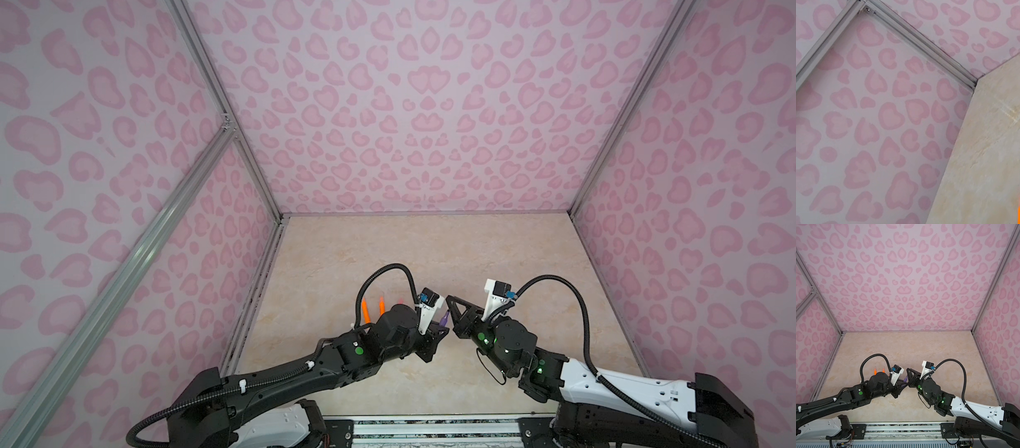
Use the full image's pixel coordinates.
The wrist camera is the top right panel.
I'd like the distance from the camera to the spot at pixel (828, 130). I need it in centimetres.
approx. 75.3 centimetres
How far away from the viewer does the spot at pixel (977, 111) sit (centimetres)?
approx. 74.0 centimetres
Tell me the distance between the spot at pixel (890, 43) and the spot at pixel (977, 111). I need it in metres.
approx. 0.319 metres
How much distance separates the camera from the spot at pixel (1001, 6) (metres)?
approx. 0.651 metres
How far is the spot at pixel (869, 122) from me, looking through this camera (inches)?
approx. 31.1 inches
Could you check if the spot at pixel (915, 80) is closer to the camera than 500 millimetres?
no
